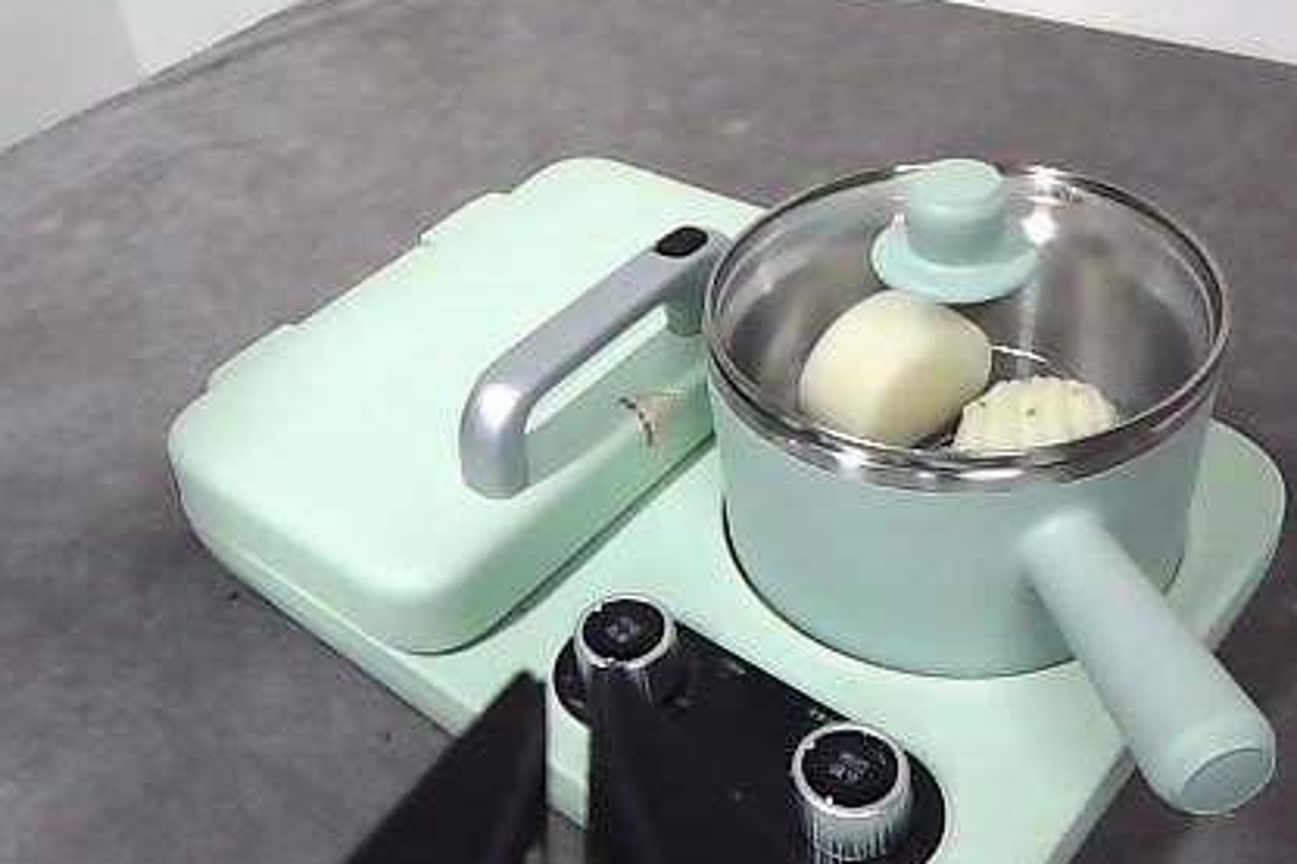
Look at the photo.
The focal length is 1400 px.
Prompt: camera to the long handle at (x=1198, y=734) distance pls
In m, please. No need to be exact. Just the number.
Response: 0.34

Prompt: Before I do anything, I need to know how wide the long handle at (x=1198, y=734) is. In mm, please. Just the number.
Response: 28

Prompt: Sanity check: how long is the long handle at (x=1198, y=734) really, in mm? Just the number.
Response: 85

